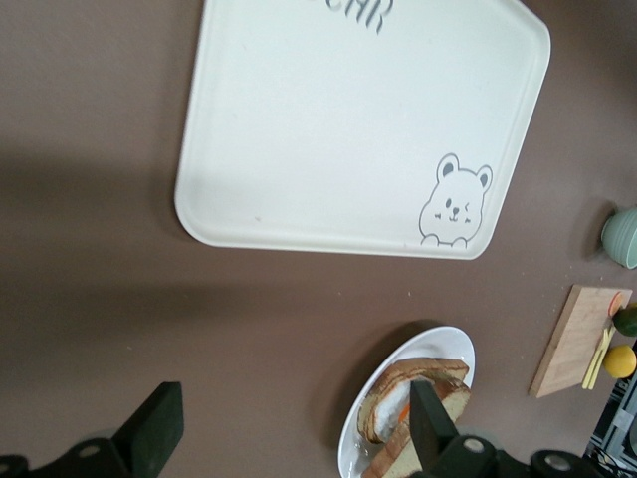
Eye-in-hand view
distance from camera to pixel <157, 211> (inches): 10
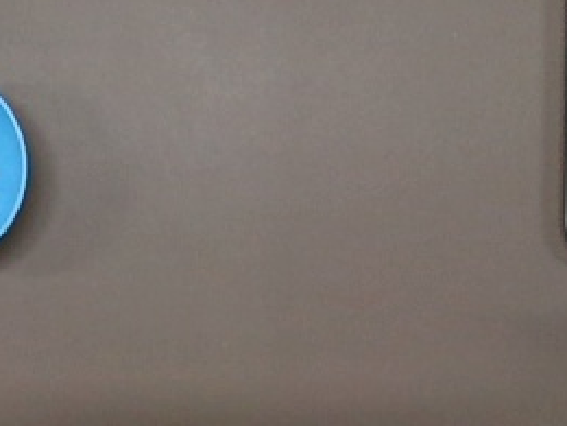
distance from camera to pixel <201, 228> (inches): 24
